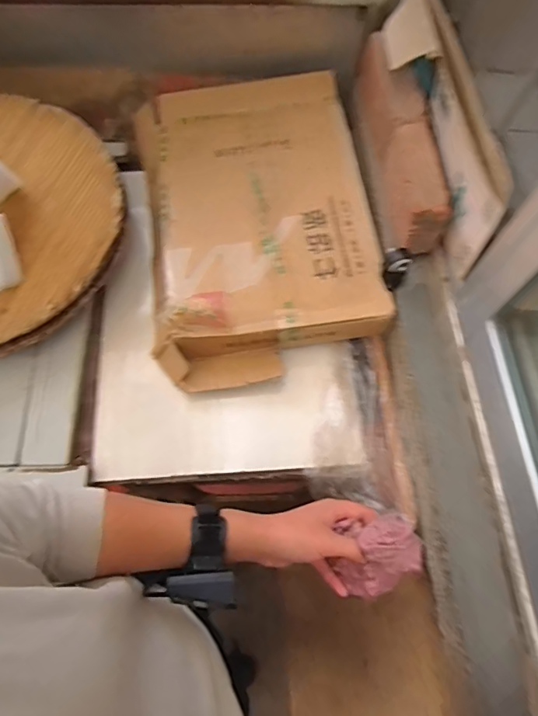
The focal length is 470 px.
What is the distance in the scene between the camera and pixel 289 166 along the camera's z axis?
813mm

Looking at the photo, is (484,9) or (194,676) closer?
(194,676)

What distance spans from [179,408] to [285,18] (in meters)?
0.686

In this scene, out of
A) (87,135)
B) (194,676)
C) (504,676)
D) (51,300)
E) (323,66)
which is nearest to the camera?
(194,676)

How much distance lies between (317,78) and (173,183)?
34.2 cm

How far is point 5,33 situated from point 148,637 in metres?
0.970

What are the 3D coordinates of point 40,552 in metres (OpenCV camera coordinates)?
(-0.199, 0.169, 0.408)

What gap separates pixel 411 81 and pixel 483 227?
0.289 m

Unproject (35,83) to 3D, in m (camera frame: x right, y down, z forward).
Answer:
(-0.453, -0.533, 0.910)

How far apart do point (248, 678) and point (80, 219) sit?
1.330 meters

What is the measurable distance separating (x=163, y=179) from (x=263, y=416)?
18.04 inches

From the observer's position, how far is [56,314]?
69.1cm

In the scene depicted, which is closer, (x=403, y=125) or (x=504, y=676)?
(x=504, y=676)

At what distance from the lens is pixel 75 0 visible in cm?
76.4

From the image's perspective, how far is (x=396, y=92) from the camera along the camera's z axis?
71.1cm

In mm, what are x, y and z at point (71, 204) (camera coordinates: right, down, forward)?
(-317, -246, 752)

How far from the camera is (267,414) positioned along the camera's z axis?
2.431ft

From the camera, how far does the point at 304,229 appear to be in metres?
0.763

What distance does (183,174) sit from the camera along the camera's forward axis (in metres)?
0.830

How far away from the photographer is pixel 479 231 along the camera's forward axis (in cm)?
58.9

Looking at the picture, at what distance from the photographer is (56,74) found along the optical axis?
0.903 meters

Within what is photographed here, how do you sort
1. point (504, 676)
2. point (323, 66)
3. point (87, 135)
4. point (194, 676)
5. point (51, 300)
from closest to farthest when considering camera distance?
point (194, 676) → point (504, 676) → point (51, 300) → point (87, 135) → point (323, 66)

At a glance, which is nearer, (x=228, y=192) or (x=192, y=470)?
(x=192, y=470)
